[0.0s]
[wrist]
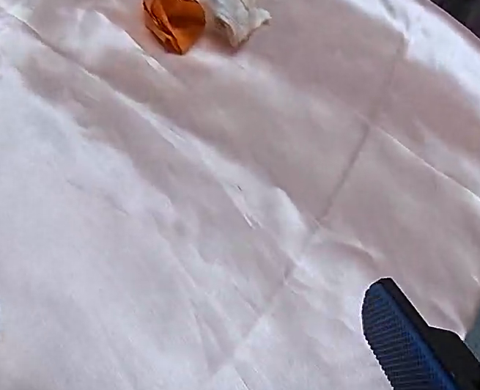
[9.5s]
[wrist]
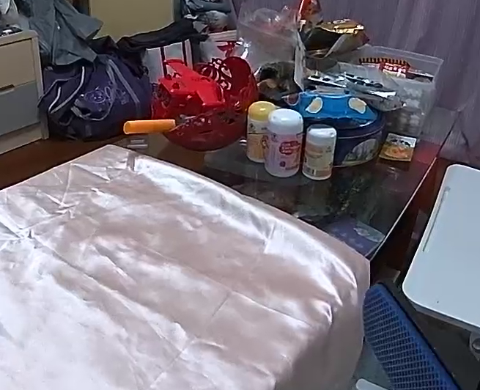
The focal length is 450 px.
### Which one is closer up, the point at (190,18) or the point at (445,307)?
point at (445,307)

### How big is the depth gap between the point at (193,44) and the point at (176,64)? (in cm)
118.7

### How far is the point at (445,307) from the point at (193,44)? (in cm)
174.7

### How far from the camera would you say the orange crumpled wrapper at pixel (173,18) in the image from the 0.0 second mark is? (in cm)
26.6

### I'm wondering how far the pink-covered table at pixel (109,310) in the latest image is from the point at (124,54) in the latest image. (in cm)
164.8

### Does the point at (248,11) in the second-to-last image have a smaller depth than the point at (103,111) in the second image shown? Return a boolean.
True

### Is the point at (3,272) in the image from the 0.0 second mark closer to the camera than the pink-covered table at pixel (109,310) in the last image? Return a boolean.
True

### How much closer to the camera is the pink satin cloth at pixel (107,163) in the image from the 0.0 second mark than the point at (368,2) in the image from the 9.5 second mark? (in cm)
157.6

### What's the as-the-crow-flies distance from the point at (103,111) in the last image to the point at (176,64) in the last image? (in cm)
97.8

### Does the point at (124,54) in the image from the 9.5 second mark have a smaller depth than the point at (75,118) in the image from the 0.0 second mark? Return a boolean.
False

